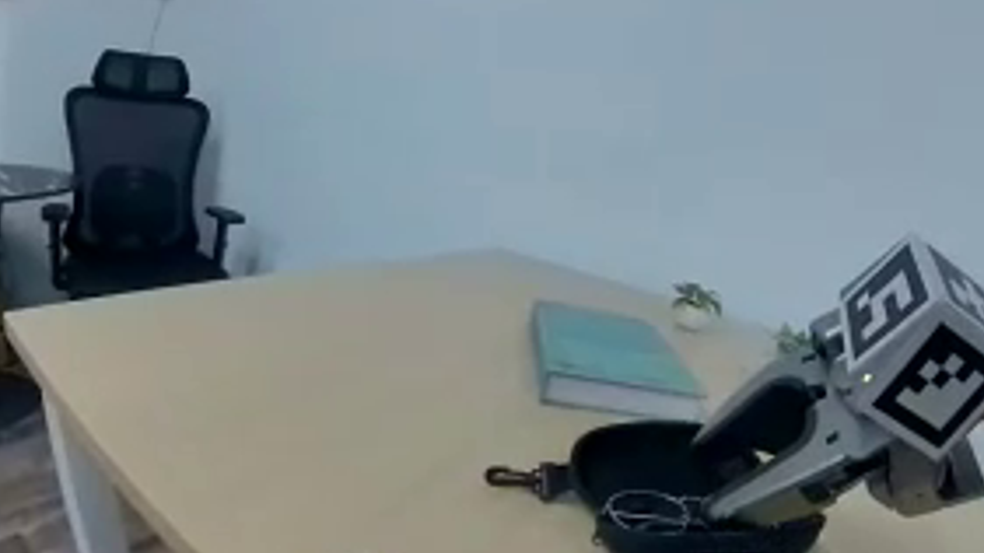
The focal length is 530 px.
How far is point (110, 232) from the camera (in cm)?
156.0
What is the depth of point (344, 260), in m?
1.632
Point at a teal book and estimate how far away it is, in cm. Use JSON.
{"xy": [611, 362], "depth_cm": 55.9}
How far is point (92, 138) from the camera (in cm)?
145.7
